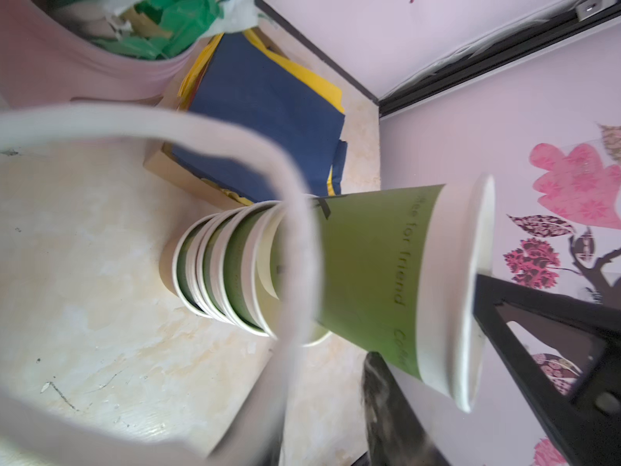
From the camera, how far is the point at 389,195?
11.6 centimetres

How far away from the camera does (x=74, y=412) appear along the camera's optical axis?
241mm

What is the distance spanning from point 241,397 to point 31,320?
223 millimetres

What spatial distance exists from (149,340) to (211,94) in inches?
10.06

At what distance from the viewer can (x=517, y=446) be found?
462 mm

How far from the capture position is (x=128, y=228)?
10.73 inches

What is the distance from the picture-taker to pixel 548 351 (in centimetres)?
43.9

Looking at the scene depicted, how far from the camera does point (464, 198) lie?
0.087m

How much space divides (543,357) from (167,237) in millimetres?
618

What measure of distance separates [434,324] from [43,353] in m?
0.304

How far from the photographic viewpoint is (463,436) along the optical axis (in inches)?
20.67

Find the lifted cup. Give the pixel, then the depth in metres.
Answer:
(374, 282), 0.097 metres

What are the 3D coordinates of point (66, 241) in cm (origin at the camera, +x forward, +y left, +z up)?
(24.2, 21.4, -0.6)

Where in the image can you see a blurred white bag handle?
(293, 242)

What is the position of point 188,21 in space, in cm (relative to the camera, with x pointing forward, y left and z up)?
(11.7, 5.5, 9.0)

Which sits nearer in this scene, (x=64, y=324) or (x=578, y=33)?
(x=64, y=324)

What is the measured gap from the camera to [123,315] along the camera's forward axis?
267 millimetres

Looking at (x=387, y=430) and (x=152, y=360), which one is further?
(x=152, y=360)

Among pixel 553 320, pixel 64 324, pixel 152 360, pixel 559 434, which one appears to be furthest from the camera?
pixel 152 360
